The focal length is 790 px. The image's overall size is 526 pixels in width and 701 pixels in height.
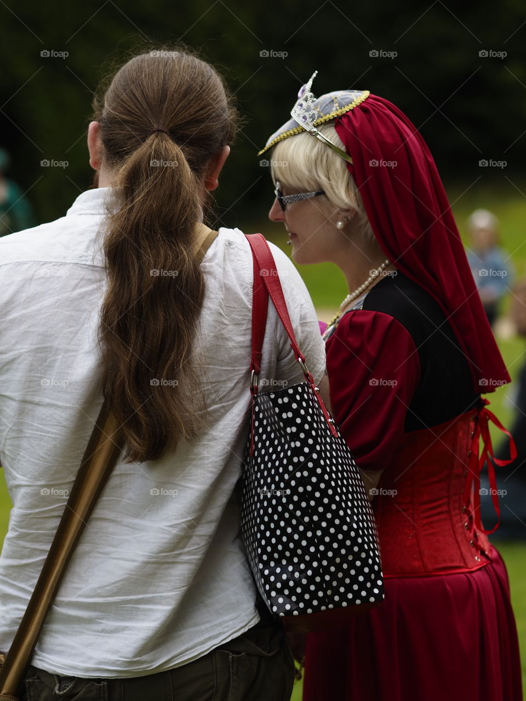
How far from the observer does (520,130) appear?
60.0 ft

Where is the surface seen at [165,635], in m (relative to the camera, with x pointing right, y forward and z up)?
(-0.18, 1.48, -0.53)

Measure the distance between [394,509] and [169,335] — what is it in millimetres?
908

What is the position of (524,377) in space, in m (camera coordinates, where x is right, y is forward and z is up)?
(1.68, 5.09, -0.17)

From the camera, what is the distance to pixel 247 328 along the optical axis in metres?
1.48

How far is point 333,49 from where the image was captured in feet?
57.7

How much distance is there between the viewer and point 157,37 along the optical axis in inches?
564

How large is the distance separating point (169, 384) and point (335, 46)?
17600mm

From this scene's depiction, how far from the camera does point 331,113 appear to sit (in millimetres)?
2127

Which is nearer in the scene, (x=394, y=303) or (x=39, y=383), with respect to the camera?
(x=39, y=383)

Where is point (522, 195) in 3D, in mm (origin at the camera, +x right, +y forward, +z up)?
(6116, 18625, 3641)

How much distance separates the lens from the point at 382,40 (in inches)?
740

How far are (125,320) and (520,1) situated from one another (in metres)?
19.9

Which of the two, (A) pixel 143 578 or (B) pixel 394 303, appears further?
(B) pixel 394 303

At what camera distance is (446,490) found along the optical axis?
2.08 m

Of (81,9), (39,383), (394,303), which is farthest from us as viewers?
(81,9)

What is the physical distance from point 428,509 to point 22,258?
1215 mm

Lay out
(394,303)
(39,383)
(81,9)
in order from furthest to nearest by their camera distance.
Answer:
(81,9), (394,303), (39,383)

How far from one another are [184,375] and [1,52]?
13.7 meters

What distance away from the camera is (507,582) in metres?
2.20

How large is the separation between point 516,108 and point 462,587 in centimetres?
1806

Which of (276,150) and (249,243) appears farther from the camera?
(276,150)

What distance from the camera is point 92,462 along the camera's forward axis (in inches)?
56.4
